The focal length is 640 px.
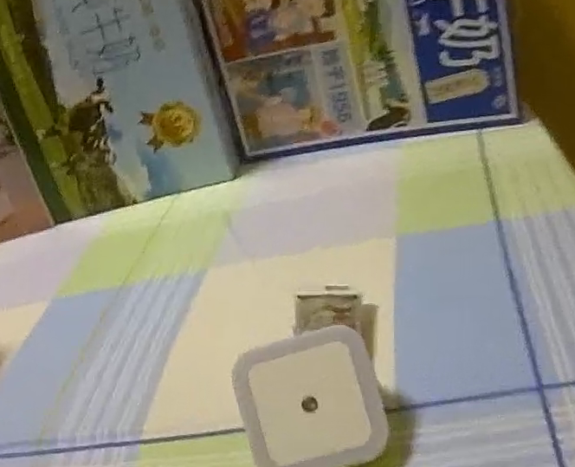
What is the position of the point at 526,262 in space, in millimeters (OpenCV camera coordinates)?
(155, 16, 405)

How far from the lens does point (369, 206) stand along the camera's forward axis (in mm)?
523

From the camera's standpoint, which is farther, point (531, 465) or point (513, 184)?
point (513, 184)

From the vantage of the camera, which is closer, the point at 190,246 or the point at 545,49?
the point at 190,246

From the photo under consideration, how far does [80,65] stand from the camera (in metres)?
0.587

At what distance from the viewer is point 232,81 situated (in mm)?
632

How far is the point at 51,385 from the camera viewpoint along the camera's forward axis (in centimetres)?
42.5

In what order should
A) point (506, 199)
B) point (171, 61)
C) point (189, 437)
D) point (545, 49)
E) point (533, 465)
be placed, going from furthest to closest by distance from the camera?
point (545, 49), point (171, 61), point (506, 199), point (189, 437), point (533, 465)

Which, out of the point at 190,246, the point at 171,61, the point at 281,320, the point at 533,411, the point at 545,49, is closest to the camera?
the point at 533,411

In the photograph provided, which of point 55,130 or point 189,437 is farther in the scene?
point 55,130

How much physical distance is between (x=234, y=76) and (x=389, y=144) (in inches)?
6.50

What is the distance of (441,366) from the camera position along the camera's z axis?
1.127 feet

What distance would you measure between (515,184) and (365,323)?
195 millimetres

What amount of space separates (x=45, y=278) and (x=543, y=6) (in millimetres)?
578

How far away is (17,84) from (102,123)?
98 millimetres

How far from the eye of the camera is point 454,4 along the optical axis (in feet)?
1.829

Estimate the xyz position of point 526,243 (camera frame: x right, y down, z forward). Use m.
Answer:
(0.163, 0.003, 0.425)

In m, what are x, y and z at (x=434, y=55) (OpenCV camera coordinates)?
(0.133, -0.171, 0.585)

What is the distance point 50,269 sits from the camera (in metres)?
0.589

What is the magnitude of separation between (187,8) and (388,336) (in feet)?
1.204

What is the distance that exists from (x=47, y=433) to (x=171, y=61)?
35.3 centimetres

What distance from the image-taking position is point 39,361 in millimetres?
455

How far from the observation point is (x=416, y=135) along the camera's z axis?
627 millimetres
